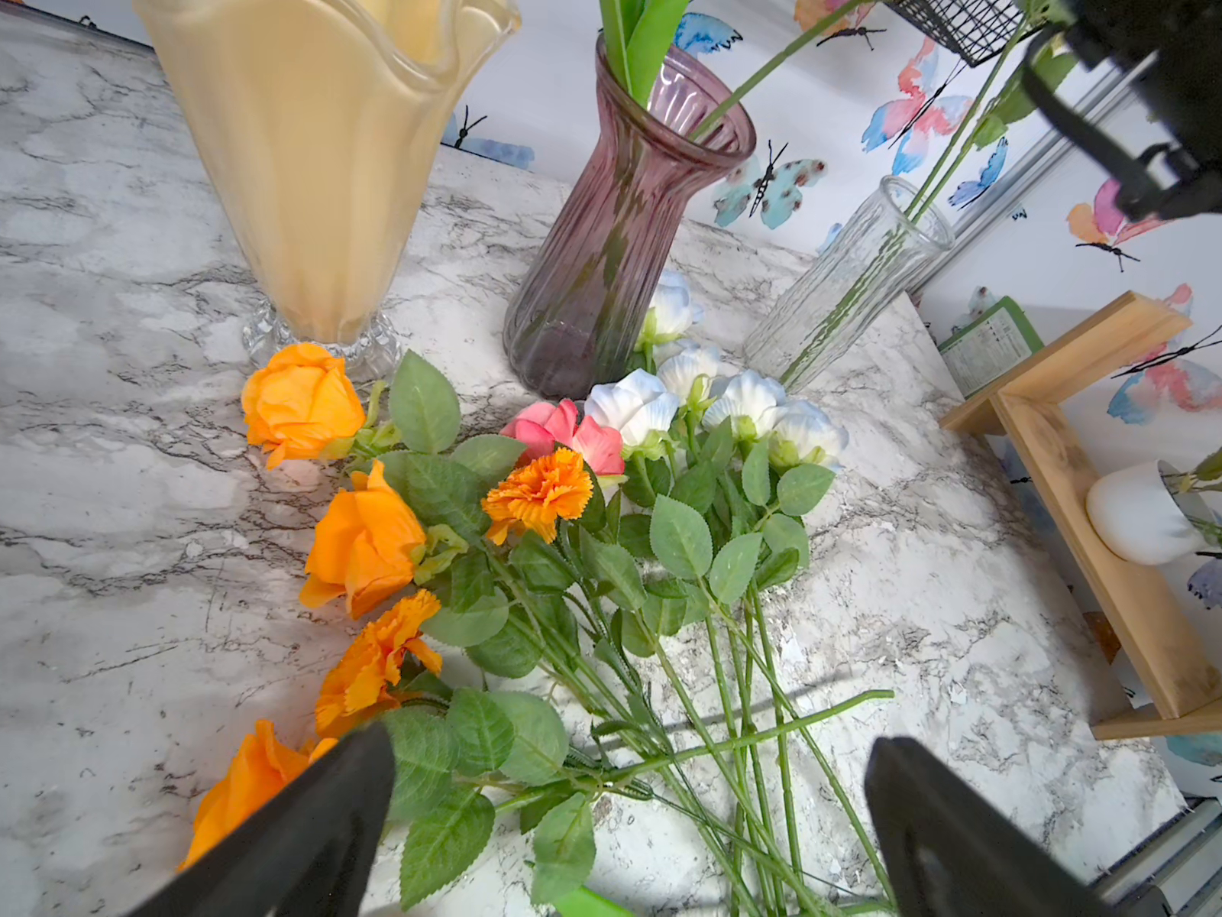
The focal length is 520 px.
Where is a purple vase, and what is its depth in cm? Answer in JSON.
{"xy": [577, 307], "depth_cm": 35.1}
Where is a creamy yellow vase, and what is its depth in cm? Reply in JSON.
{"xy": [318, 90], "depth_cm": 18.1}
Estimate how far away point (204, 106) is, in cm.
18.7
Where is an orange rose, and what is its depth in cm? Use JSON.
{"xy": [302, 406], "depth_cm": 28.2}
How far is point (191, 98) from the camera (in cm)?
18.7
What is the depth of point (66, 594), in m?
0.242
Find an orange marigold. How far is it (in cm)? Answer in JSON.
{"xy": [541, 494], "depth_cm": 28.3}
